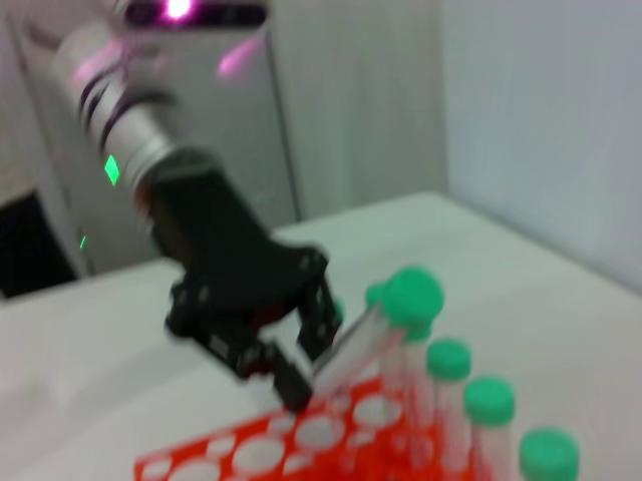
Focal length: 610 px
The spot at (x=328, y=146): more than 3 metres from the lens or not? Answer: no
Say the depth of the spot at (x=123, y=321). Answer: It's about 63.2 centimetres away.
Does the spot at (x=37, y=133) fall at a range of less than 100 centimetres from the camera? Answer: no
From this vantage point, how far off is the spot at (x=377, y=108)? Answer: The depth is 118.5 centimetres.
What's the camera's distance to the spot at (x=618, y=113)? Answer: 51.3 centimetres or so.
